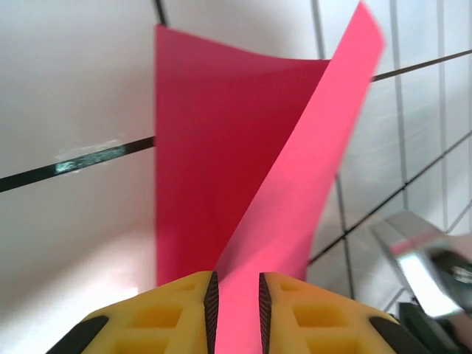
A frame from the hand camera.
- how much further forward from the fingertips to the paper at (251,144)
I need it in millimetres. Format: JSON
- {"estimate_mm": 71}
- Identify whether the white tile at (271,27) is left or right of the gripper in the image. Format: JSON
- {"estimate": "right"}
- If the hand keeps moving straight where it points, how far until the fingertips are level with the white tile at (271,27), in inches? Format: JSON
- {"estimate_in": 4}
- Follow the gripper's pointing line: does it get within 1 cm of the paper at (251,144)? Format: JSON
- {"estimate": false}
